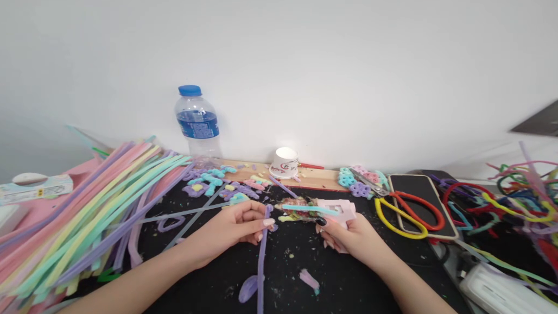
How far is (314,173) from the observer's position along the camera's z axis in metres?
0.425

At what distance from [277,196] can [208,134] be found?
0.208m

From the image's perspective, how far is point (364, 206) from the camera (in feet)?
1.168

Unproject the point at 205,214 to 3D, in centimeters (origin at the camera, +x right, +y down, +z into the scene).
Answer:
(-12.8, 13.4, 31.0)

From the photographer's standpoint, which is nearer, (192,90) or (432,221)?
(192,90)

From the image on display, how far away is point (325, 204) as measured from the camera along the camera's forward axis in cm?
23.9

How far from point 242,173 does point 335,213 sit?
24.7 centimetres

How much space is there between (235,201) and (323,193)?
183mm

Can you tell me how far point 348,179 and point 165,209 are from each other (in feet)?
1.229

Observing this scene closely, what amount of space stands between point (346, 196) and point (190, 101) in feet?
1.271

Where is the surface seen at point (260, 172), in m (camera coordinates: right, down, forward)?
(-0.043, 0.049, 0.413)

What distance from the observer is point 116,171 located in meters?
0.306

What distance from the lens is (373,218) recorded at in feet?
1.089

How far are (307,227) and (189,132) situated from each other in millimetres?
303

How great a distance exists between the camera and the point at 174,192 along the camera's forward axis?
33.8cm

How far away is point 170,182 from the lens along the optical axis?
35.3cm

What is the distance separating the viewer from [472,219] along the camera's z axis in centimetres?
32.3

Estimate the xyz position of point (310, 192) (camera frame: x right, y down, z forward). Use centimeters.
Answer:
(6.8, 10.1, 37.0)

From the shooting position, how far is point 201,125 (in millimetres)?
293

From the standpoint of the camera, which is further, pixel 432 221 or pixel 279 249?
pixel 432 221
